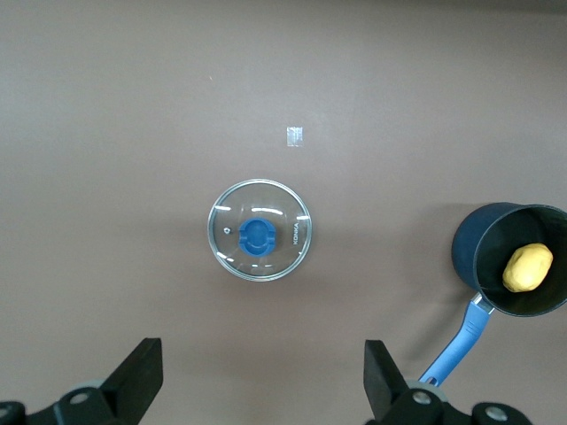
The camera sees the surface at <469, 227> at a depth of 20.9 in.
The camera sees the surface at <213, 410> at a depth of 24.5 in.
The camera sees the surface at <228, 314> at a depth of 23.4 in.
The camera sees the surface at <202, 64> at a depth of 21.1 in.
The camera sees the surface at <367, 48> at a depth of 20.9 in.
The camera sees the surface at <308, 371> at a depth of 24.0 in.
